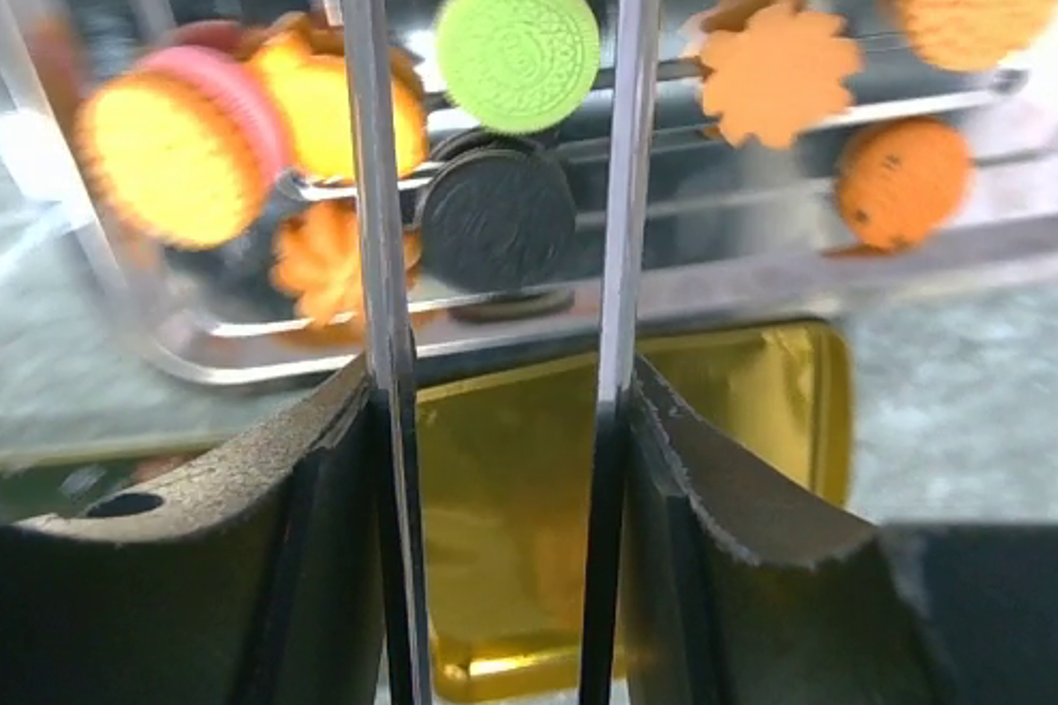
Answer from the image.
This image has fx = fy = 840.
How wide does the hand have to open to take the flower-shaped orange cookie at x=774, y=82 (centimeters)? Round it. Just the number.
4

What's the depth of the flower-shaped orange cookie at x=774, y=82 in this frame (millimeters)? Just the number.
229

